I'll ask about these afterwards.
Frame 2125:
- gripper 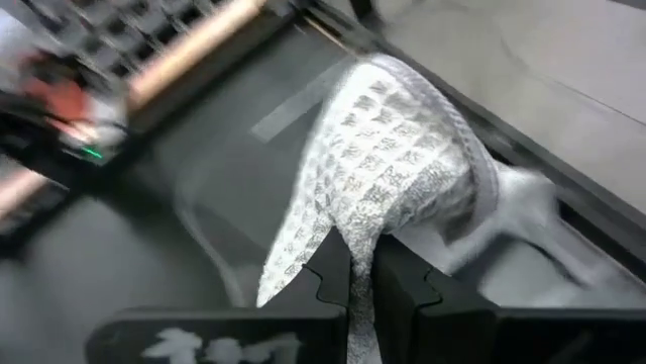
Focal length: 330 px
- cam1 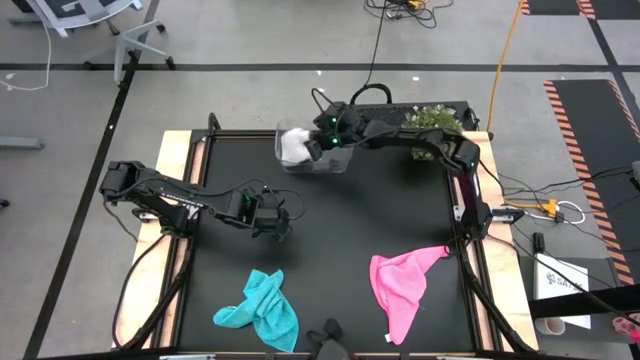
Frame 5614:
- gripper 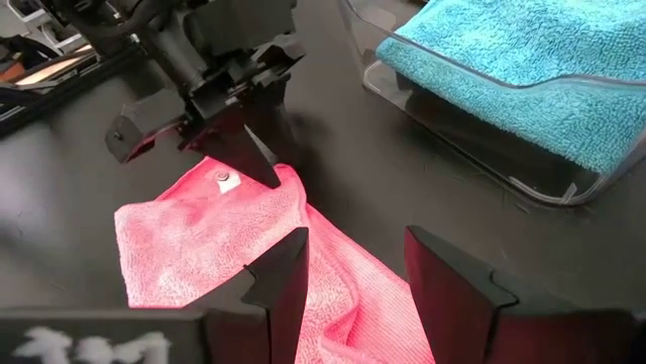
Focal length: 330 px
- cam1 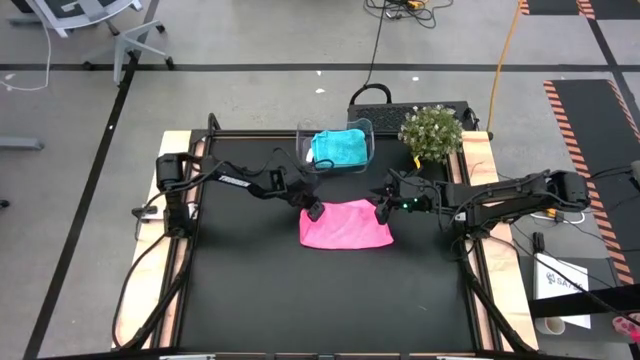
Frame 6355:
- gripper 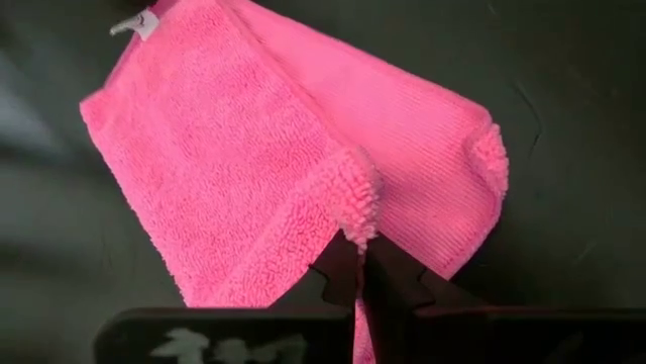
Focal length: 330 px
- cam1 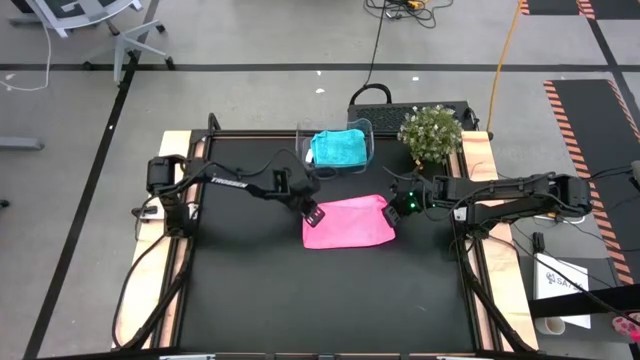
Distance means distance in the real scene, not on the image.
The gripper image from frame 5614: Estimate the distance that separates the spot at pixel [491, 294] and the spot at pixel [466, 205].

184 mm.

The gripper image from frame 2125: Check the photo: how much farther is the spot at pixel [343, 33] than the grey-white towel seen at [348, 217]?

267 mm.

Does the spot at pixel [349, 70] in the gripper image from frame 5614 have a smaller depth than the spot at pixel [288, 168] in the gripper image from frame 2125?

Nope.

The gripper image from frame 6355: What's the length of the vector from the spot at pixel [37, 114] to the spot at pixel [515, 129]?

418 mm.

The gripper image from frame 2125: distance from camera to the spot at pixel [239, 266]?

264 mm.

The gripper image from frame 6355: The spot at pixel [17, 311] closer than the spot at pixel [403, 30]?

Nope.

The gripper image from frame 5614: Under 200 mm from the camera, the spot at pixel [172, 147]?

Nope.

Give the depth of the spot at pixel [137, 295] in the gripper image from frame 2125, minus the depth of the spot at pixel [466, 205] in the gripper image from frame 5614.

62 mm.

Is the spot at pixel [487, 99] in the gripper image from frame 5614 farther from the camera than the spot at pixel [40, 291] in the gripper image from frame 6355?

Nope.

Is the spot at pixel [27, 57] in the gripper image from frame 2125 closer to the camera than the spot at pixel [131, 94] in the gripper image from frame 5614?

Nope.

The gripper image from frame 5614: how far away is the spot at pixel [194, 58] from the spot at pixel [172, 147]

159 mm.

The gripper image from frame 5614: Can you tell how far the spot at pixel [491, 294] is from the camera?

62 mm.

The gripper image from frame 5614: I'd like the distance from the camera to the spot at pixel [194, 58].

231 mm.

